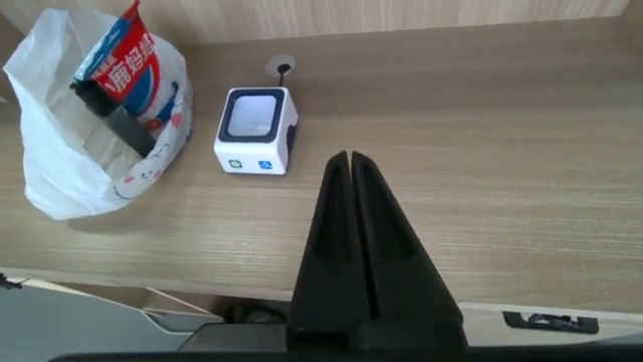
* **viewer distance to pixel (172,218) (mm):** 445
* **lens-to-pixel (597,38) distance (mm):** 519
* **pixel (219,237) distance from viewpoint (mm):** 421
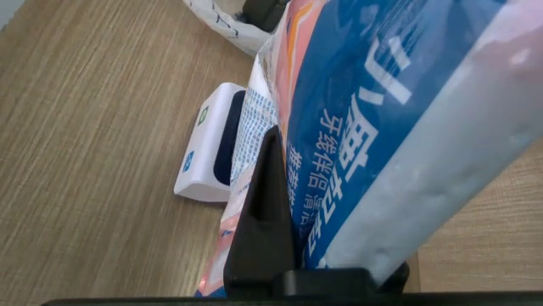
* **viewer distance to pixel (114,106) (mm):** 220
* **lens-to-pixel (264,100) distance (mm):** 130
* **pixel (185,217) distance from viewpoint (mm):** 222
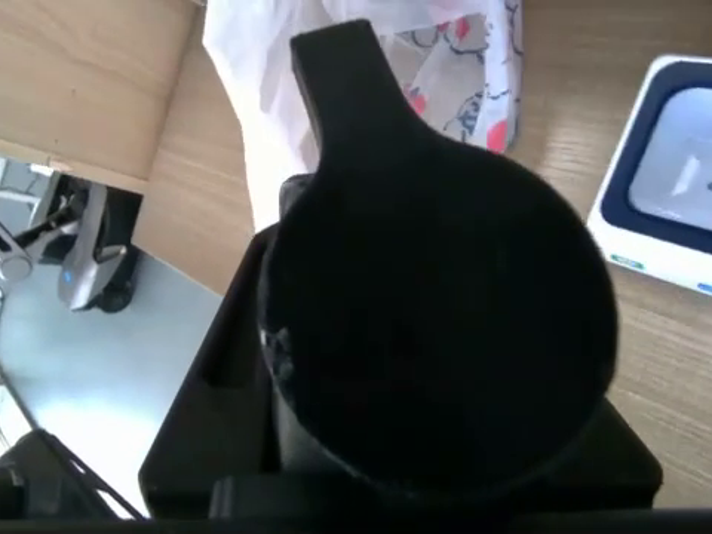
* **viewer distance to pixel (700,484) (mm):** 282
* **lens-to-pixel (119,109) distance (mm):** 598
* **pixel (616,205) distance from viewpoint (mm):** 273
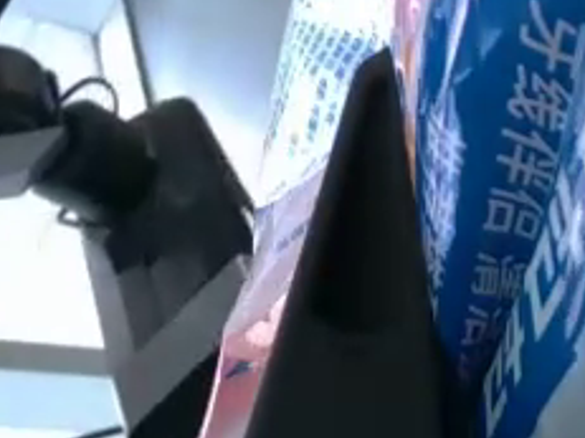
* **viewer distance to pixel (153,46) (mm):** 2808
* **lens-to-pixel (325,77) distance (mm):** 134
* **pixel (74,150) distance from viewpoint (mm):** 626
